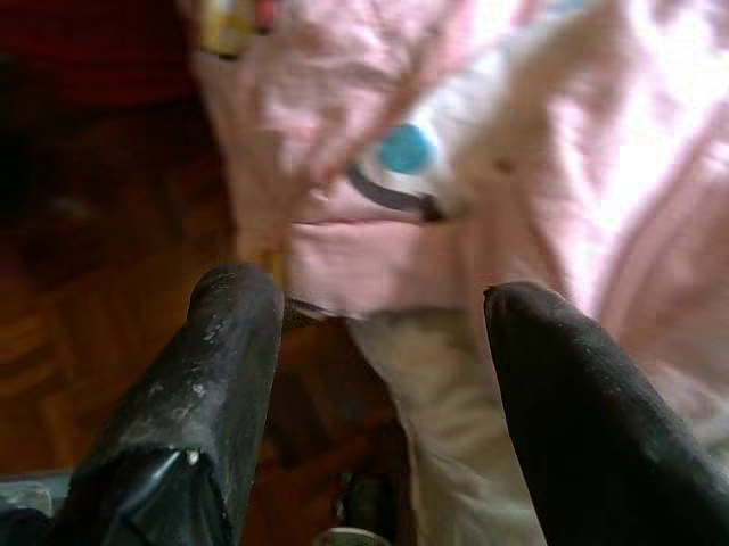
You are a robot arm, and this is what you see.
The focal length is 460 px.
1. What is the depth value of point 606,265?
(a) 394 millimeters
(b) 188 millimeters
b
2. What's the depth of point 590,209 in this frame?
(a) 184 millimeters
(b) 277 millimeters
a
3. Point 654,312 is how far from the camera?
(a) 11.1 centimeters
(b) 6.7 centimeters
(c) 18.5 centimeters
c
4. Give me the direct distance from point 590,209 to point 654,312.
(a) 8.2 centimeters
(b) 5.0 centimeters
b
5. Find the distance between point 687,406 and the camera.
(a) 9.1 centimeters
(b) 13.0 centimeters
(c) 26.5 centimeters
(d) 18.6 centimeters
d
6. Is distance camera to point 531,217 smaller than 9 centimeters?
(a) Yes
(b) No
b
